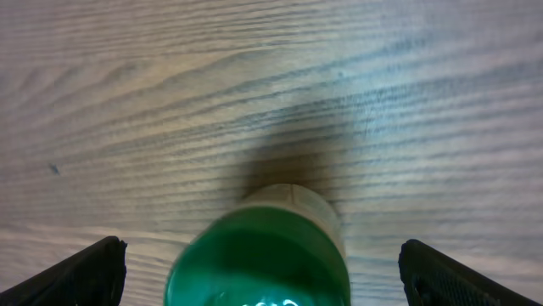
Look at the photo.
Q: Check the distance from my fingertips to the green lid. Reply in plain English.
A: About 10 millimetres from the green lid.
